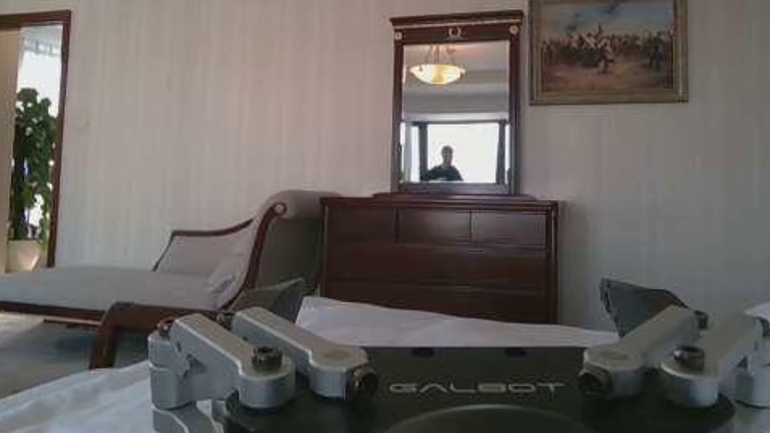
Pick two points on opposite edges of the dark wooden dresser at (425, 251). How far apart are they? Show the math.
Real span ≈ 113.2 cm
Edges: (323, 245), (558, 261)
Span in the image = √((558 - 323)² + (261 - 245)²) = 236 px
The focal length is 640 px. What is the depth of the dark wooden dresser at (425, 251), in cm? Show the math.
Depth = focal length × real span / span in the image = 640 × 113.2 / 236 = 307.0 cm
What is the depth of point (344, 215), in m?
3.100
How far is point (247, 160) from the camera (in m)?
3.792
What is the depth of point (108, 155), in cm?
405.4
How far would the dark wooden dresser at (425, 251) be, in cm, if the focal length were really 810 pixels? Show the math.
Depth = focal length × real span / span in the image = 810 × 113.2 / 236 = 388.5 cm
